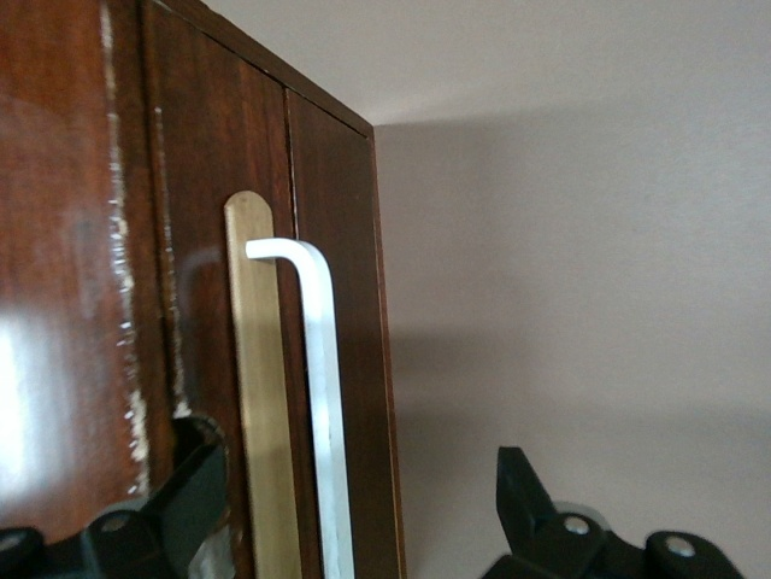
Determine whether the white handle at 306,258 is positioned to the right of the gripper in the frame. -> Nope.
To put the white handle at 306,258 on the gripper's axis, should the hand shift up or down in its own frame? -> up
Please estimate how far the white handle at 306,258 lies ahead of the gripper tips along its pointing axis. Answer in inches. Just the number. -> 0.8
